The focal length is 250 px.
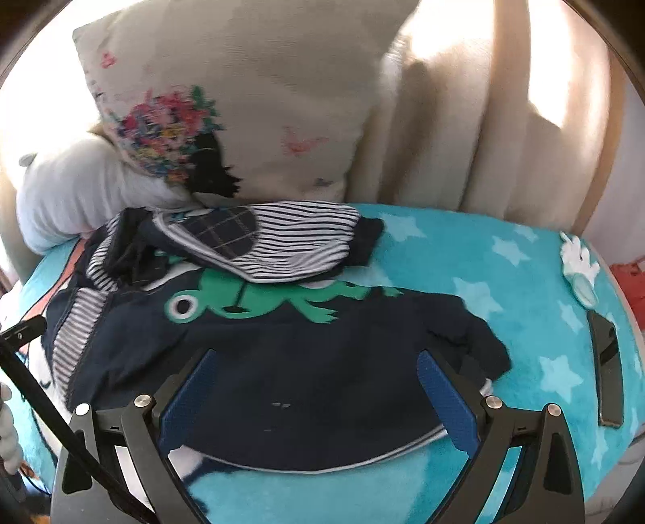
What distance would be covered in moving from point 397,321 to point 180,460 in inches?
7.05

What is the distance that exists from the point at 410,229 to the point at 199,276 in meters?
0.223

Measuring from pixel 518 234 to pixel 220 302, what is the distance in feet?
1.268

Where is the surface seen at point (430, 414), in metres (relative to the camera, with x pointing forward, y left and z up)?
(0.119, -0.066, -0.082)

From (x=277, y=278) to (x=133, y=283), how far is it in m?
0.160

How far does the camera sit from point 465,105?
0.186 m

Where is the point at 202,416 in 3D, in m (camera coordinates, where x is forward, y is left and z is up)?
(0.127, 0.074, -0.090)

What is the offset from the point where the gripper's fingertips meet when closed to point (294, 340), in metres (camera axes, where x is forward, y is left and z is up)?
(0.036, 0.018, -0.007)

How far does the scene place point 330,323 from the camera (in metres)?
0.175

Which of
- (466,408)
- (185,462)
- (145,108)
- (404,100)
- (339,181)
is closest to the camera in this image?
(466,408)

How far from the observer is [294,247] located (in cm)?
22.8

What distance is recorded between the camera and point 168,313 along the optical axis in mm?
170

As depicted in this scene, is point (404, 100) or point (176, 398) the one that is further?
point (404, 100)

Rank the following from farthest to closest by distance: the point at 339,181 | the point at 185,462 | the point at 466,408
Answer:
the point at 339,181, the point at 185,462, the point at 466,408

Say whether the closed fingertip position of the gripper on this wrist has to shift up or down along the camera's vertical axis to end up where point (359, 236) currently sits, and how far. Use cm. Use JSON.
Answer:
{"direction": "up", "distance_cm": 7.1}

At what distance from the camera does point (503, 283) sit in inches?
8.30

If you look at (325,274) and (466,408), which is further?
(325,274)

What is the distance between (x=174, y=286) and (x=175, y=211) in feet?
0.500

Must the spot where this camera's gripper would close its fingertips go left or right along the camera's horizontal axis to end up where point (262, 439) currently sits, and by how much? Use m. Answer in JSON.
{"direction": "left", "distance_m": 0.034}

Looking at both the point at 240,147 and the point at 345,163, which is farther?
the point at 345,163

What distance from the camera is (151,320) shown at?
16.1cm

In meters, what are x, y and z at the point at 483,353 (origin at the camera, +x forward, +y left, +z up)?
(0.140, -0.116, -0.054)

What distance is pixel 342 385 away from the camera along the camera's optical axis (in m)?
0.141

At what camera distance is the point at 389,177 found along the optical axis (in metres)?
0.299

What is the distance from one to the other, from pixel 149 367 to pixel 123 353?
0.092 ft

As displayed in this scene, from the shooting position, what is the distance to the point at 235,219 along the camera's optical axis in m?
0.245

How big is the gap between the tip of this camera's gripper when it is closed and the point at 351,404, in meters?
0.044
